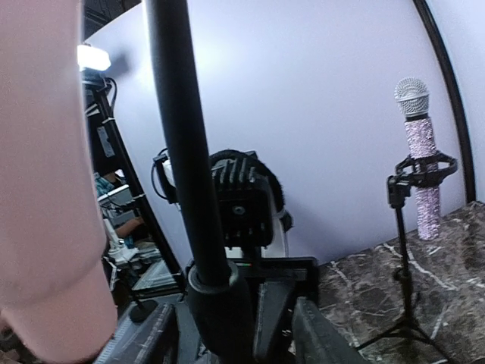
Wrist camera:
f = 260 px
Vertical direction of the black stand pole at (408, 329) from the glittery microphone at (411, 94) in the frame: down
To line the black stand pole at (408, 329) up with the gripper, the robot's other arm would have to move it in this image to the left.
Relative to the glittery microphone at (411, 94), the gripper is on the left.
